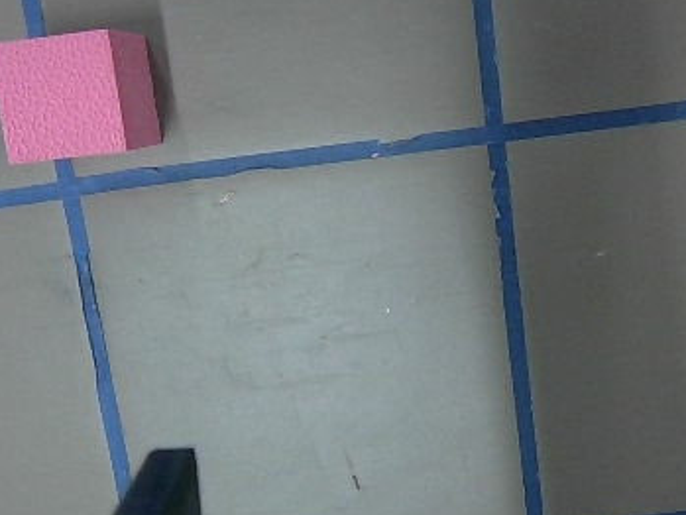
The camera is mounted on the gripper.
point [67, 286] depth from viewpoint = 54 cm
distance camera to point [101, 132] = 46 cm
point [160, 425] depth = 55 cm
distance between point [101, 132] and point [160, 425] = 19 cm
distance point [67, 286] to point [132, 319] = 4 cm
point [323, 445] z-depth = 54 cm
